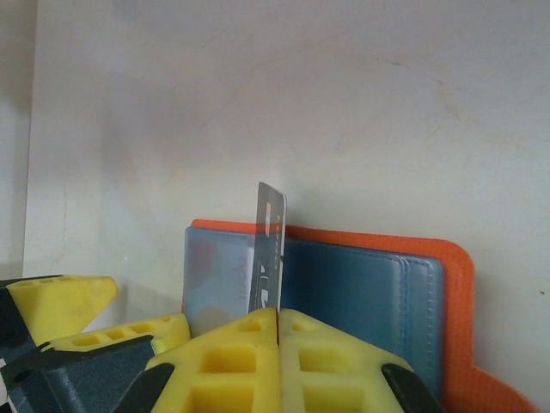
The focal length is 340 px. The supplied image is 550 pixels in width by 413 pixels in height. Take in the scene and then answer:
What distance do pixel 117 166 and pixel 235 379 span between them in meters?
0.254

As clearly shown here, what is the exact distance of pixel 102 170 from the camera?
0.297 meters

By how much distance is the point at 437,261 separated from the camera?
93mm

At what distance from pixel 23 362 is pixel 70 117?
324 mm

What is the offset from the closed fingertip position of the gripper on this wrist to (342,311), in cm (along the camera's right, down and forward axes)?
(2.2, 0.1, 1.9)

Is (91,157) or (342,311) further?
(91,157)

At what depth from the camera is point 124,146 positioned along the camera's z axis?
0.266 metres

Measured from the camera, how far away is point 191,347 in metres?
0.071

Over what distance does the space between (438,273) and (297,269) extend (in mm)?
52

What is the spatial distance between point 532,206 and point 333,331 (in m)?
0.061

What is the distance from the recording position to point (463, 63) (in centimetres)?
10.0

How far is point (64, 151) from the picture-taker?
0.382 meters

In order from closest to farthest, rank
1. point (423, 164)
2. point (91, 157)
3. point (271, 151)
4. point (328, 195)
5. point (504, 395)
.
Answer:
1. point (504, 395)
2. point (423, 164)
3. point (328, 195)
4. point (271, 151)
5. point (91, 157)

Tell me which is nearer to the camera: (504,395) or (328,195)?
(504,395)

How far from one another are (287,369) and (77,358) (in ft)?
0.321

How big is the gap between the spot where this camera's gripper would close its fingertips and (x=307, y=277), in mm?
34

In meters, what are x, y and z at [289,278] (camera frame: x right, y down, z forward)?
(0.006, 0.028, 0.131)

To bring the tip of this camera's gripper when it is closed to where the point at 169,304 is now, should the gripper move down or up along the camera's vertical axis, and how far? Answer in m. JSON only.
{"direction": "down", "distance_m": 0.026}

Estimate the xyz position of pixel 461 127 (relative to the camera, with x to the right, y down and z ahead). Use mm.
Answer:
(56, -23, 99)

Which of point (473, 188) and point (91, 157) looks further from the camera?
point (91, 157)

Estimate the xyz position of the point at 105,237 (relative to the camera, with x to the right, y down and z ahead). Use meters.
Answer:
(-0.142, 0.027, 0.284)

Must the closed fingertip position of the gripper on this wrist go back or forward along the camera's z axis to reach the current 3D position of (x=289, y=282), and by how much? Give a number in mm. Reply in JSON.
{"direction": "forward", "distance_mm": 37}

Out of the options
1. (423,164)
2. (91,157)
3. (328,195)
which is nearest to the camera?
(423,164)

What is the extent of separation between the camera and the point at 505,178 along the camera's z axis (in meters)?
0.091

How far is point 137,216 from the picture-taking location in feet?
0.799

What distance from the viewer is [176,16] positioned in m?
0.219

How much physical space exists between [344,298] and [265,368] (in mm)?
55
